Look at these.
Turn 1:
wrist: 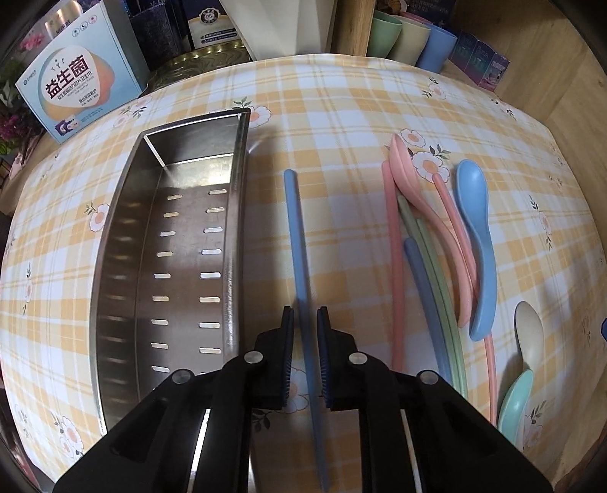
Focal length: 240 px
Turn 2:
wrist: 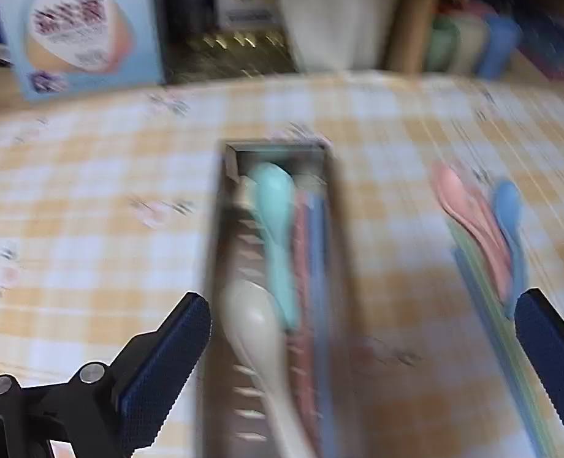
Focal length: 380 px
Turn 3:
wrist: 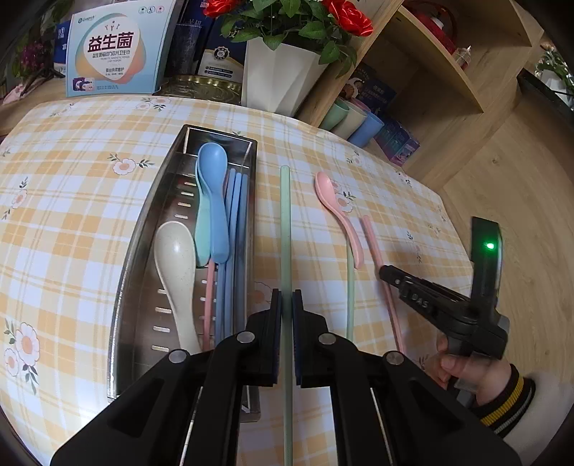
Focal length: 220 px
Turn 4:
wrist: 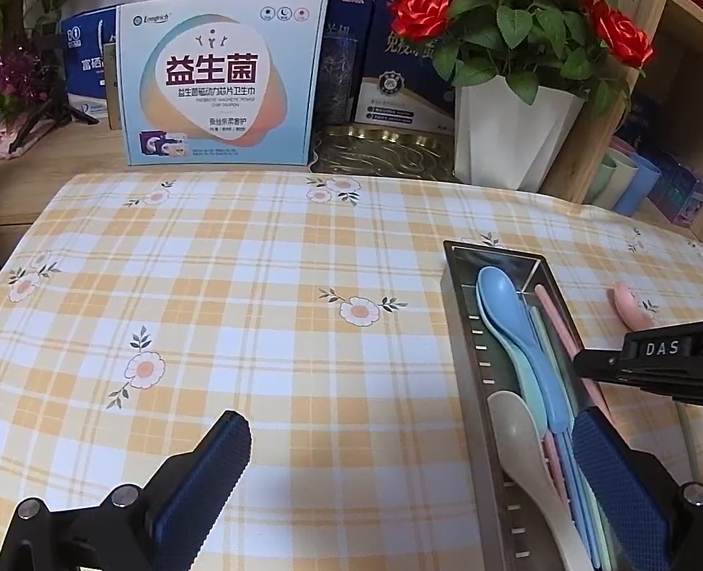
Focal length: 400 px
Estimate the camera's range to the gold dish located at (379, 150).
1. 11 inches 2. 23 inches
2.
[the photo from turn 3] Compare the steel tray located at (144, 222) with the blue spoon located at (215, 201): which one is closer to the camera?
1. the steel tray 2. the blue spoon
1.
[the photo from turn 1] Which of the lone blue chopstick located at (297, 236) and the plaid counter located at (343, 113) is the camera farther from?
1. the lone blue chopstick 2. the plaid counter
2.
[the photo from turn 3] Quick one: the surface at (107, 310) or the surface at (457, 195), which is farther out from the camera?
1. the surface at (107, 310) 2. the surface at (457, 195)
2.
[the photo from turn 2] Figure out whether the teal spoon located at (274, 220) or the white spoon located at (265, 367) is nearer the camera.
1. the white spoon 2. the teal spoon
1.
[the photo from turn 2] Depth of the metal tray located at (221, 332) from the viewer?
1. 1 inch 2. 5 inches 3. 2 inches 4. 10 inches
4.
